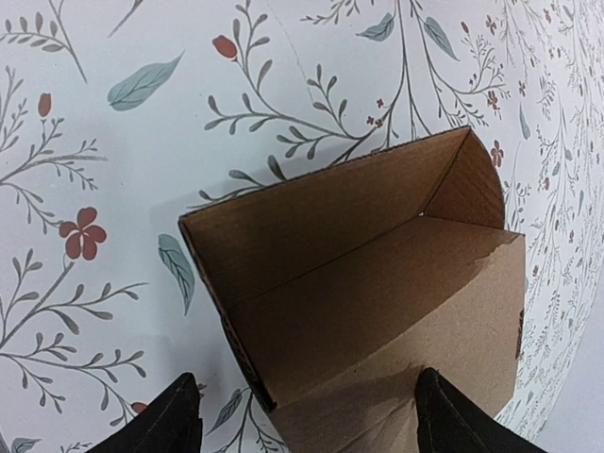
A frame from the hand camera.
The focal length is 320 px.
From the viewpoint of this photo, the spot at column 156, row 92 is 99 millimetres away.
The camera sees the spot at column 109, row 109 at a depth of 93 millimetres.
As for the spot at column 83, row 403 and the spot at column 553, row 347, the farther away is the spot at column 553, row 347.
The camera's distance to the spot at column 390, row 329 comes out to 86 millimetres.
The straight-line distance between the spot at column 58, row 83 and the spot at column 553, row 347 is 516 millimetres.
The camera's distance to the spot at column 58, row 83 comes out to 83 millimetres.
